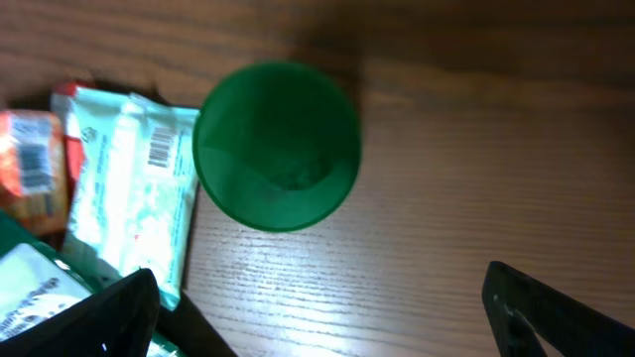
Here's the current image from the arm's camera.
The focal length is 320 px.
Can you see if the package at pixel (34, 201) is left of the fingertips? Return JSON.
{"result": true}
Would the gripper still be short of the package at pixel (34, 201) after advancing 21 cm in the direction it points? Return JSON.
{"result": false}
